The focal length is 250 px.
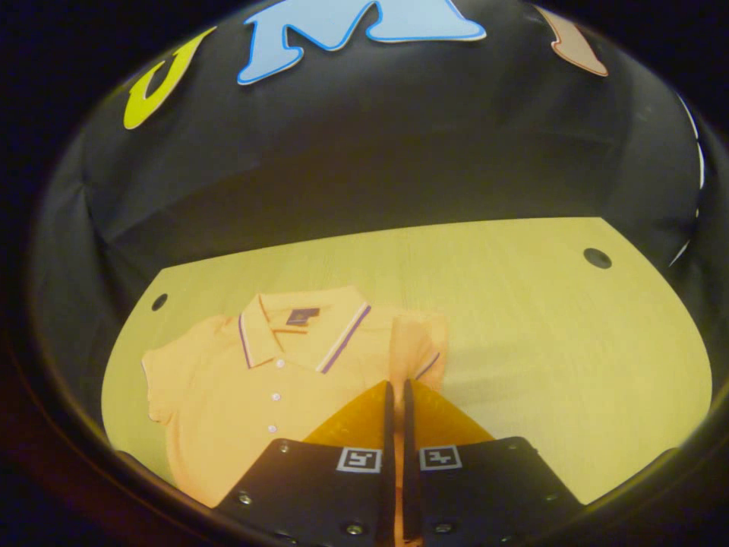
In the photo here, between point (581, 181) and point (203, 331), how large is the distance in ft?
2.203

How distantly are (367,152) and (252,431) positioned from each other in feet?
1.334

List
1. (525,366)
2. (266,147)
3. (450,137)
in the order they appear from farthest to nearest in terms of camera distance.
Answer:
(266,147), (450,137), (525,366)

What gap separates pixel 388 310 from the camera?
272mm

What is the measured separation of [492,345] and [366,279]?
0.184 m

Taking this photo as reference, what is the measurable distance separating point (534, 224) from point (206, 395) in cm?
56.8

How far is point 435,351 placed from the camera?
0.210m

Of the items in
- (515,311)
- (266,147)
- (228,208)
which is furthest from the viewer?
(228,208)

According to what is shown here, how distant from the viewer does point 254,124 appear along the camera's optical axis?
26.6 cm

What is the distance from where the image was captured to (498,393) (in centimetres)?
16.8

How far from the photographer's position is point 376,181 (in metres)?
0.336

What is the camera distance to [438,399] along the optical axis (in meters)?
0.106

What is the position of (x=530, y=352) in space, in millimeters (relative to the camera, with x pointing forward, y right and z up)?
(188, 162, -89)

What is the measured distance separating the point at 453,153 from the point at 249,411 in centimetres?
44.3

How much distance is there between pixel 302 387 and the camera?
0.689ft

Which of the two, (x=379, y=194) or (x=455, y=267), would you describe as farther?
(x=379, y=194)

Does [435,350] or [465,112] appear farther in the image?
[465,112]

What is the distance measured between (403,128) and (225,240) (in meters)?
0.390

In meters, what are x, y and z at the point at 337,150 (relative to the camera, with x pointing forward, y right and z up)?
(0.301, -0.043, 0.196)

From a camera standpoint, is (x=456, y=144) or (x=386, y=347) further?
(x=456, y=144)

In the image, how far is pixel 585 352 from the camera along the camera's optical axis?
0.162 m

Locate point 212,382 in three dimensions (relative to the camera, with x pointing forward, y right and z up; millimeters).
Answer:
(219, -187, -142)

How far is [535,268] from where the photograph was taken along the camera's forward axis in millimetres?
270
